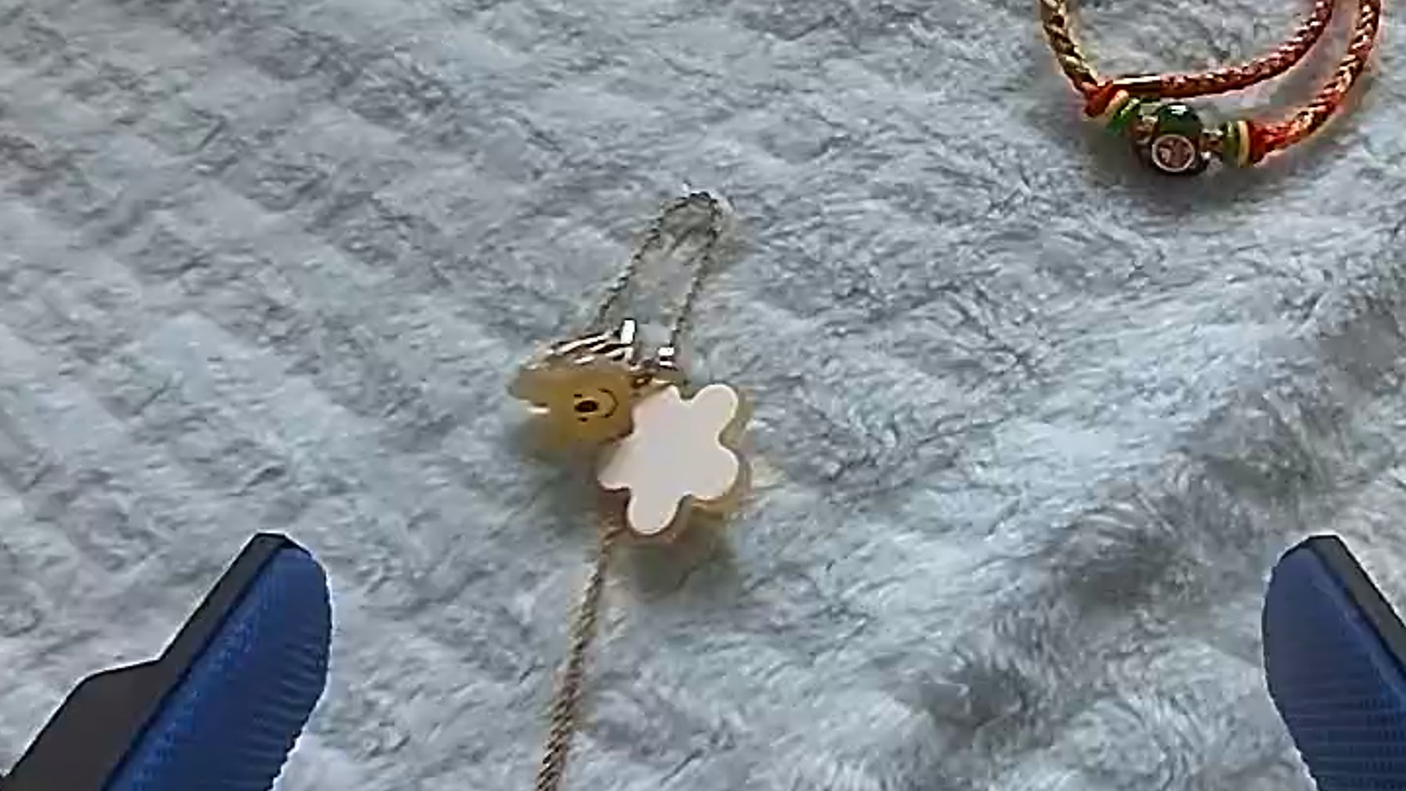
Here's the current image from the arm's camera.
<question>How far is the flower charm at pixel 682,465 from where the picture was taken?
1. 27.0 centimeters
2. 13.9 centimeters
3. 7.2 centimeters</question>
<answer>2</answer>
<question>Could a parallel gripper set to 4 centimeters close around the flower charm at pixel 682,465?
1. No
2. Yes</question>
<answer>2</answer>
